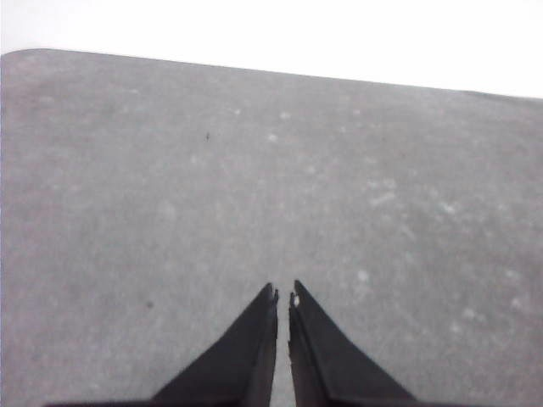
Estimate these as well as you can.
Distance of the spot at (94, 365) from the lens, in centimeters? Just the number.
21.3
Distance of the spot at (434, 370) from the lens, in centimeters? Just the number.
23.5
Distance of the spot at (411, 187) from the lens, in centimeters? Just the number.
41.2
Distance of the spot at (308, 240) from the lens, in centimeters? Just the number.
32.2
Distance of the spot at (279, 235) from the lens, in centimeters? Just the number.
32.3
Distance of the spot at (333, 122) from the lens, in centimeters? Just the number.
54.1
